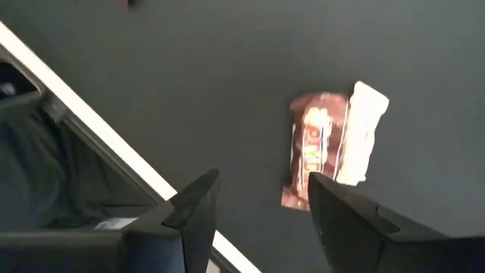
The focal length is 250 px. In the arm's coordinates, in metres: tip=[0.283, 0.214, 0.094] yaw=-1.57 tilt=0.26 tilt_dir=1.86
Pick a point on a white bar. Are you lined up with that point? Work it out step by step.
White bar: at (360, 133)
Going straight down, the gripper lands at: (288, 111)
Error right in the picture ≈ 0.052 m
Error up in the picture ≈ -0.006 m
Picture right, in the arm's axes = (cos(yaw), sin(yaw)) = (cos(-1.57), sin(-1.57)) = (0.001, -1.000)
Picture up, in the arm's axes = (-sin(yaw), cos(yaw)) = (1.000, 0.001)
Move = error right × picture right + error up × picture up = 0.052 × (0.001, -1.000) + (-0.006) × (1.000, 0.001) = (-0.006, -0.052) m
Target = tip + move = (0.283, 0.214) + (-0.006, -0.052) = (0.277, 0.162) m
Length of the move = √((-0.006)² + (-0.052)²) = 0.052 m
Lined up (within 0.02 m)? 0.052 ≥ 0.02, so no
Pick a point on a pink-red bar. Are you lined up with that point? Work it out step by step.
Pink-red bar: at (311, 149)
Going straight down, the gripper lands at: (288, 111)
Error right in the picture ≈ 0.020 m
Error up in the picture ≈ -0.020 m
Picture right, in the arm's axes = (cos(yaw), sin(yaw)) = (cos(-1.57), sin(-1.57)) = (0.001, -1.000)
Picture up, in the arm's axes = (-sin(yaw), cos(yaw)) = (1.000, 0.001)
Move = error right × picture right + error up × picture up = 0.020 × (0.001, -1.000) + (-0.020) × (1.000, 0.001) = (-0.020, -0.020) m
Target = tip + move = (0.283, 0.214) + (-0.020, -0.020) = (0.263, 0.194) m
Length of the move = √((-0.020)² + (-0.020)²) = 0.028 m
Lined up (within 0.02 m)? 0.028 ≥ 0.02, so no
